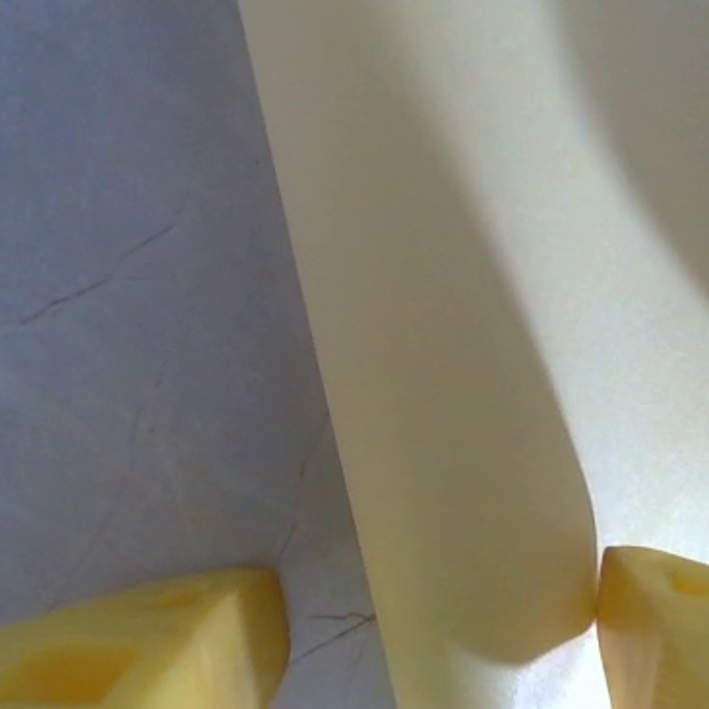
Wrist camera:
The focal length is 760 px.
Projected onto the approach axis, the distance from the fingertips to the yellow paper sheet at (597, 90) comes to 15 millimetres.
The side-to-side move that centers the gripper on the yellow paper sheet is 18 millimetres right.
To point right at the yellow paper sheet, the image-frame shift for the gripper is up.
